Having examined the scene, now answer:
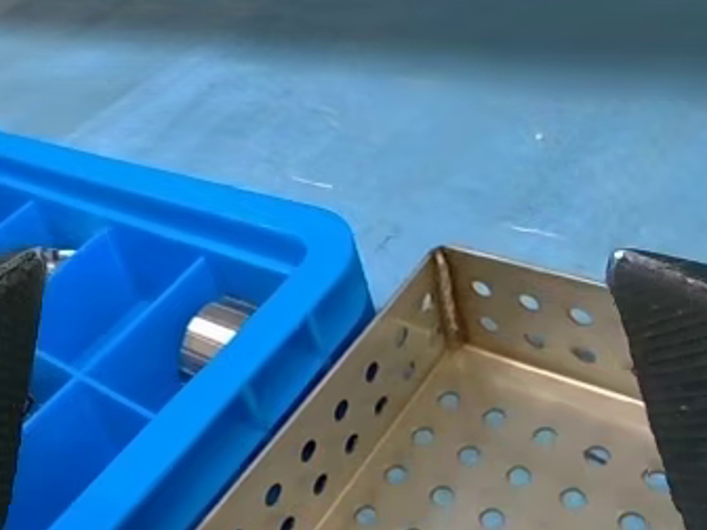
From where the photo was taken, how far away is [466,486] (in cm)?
22.3

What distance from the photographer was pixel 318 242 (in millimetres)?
224

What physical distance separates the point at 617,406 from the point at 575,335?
21 millimetres

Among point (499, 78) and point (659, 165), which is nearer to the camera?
point (659, 165)

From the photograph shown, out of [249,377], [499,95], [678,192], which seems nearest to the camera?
[249,377]

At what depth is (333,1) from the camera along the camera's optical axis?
495 mm

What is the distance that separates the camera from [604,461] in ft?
0.727

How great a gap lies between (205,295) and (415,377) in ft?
0.227

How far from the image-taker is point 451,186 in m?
0.324

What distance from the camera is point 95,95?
0.481 m

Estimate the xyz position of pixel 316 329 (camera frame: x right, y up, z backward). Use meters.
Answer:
(-0.009, -0.016, -0.207)

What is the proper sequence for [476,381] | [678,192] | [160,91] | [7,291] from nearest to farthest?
[7,291] < [476,381] < [678,192] < [160,91]

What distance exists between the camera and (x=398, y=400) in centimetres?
23.9

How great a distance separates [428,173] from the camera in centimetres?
33.5

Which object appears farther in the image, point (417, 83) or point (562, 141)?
point (417, 83)

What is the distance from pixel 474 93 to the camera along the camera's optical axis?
14.69 inches

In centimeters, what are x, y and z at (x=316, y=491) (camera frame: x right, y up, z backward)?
(-1.0, -5.8, -21.7)

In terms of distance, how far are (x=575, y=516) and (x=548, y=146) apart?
0.160 metres

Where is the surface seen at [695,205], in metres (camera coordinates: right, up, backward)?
(0.110, 0.020, -0.287)

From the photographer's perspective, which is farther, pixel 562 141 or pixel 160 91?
pixel 160 91

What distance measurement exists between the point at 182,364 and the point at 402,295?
2.67 inches

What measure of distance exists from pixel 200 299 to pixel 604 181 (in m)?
0.149

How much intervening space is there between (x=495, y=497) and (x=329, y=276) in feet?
0.226
